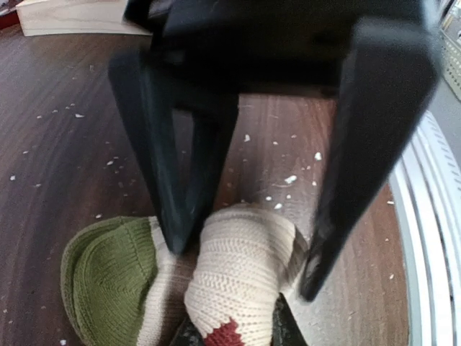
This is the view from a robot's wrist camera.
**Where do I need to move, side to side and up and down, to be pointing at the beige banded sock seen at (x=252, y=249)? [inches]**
0.2 inches to the right, 1.4 inches up.

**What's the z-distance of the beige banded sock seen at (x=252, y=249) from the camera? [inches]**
3.0 inches.

